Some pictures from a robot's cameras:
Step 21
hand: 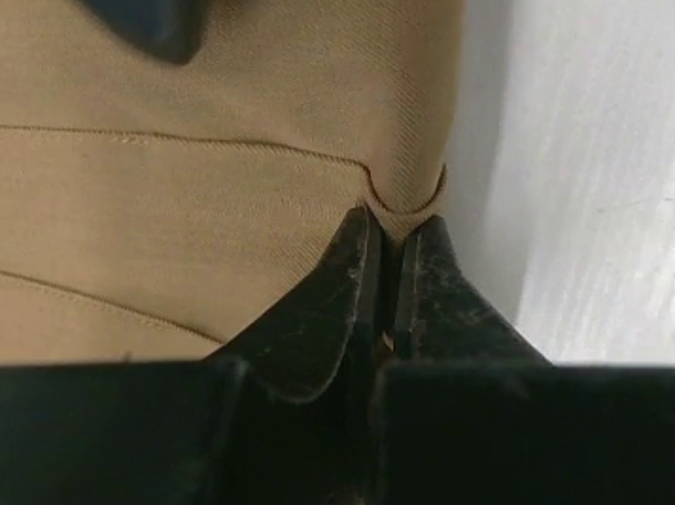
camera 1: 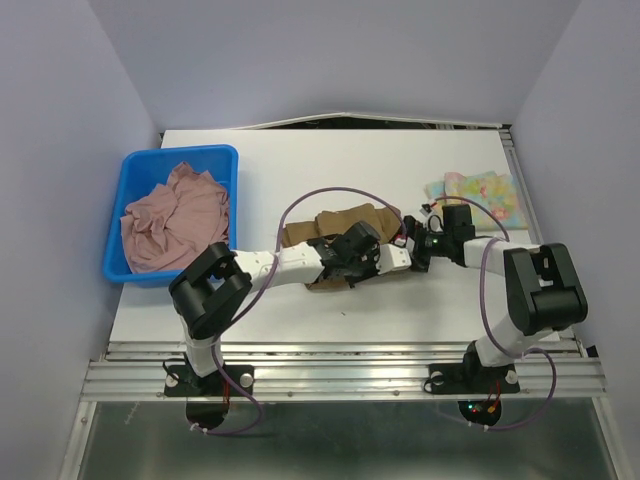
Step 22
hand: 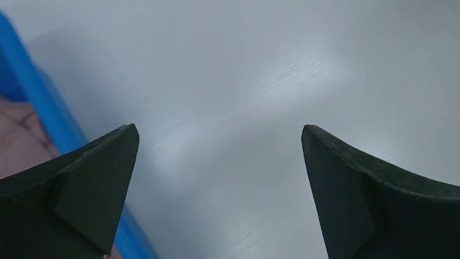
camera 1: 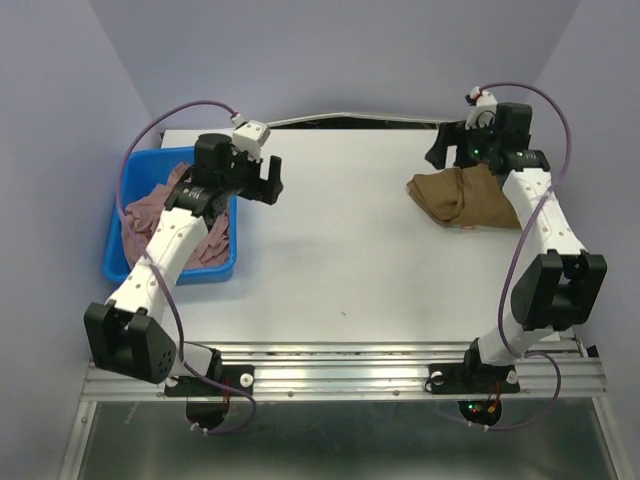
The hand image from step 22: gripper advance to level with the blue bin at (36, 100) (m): 0.079
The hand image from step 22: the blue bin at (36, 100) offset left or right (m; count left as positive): 0.162
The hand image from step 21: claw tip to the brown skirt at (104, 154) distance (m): 0.078
